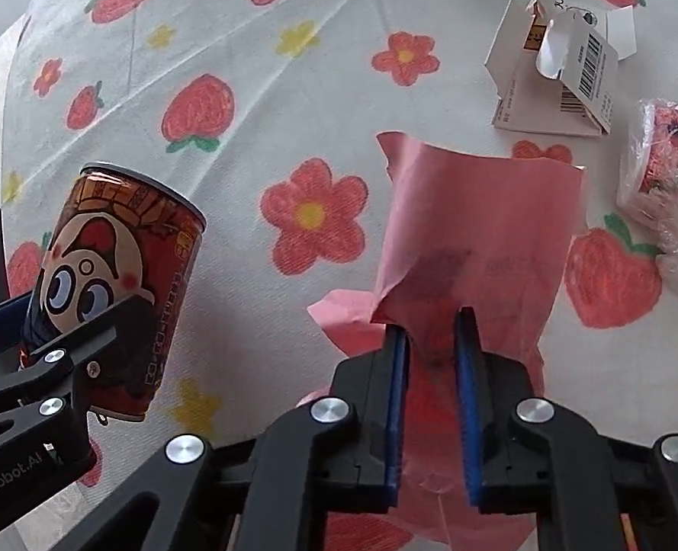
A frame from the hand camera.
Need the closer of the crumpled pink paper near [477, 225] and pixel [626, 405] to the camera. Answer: I'd say the crumpled pink paper near [477, 225].
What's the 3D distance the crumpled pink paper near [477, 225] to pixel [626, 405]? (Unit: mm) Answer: Looks like 140 mm.
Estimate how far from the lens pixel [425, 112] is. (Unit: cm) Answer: That's 21.8 cm.
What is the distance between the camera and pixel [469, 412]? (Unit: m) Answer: It's 0.082 m away.
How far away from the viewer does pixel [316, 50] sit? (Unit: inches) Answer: Somewhere near 9.4 in.
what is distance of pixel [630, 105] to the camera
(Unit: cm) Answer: Roughly 19.3 cm from the viewpoint.
